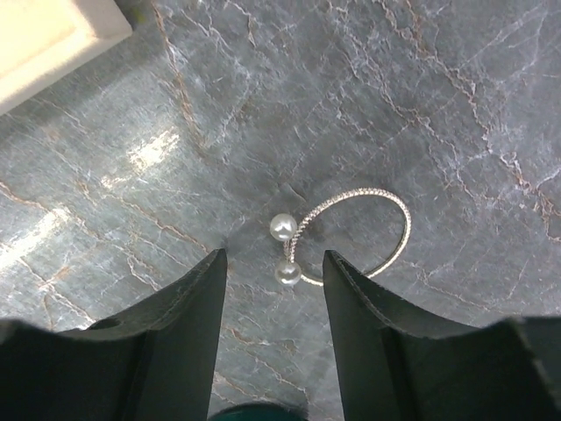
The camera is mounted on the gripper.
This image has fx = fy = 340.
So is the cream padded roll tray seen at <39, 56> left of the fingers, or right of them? left
